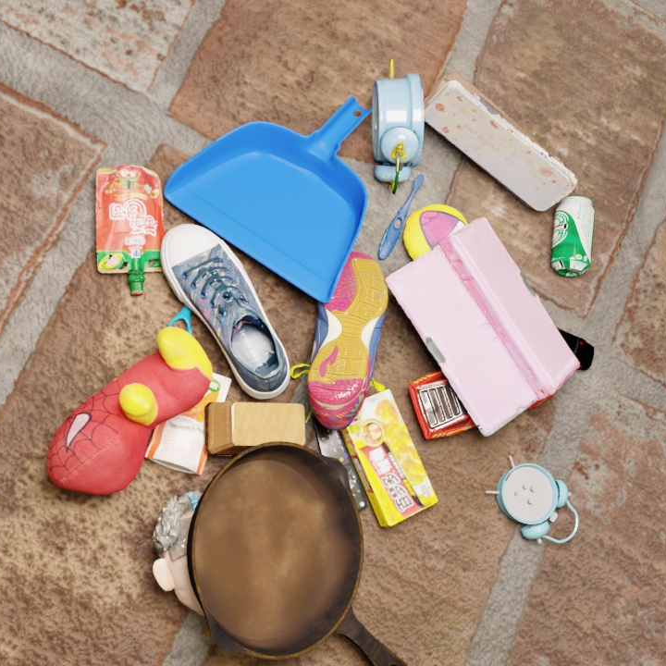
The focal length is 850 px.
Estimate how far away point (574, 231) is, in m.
1.121
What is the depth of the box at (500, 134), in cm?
112.4
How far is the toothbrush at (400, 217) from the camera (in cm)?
111.5
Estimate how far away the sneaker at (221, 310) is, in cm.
98.8
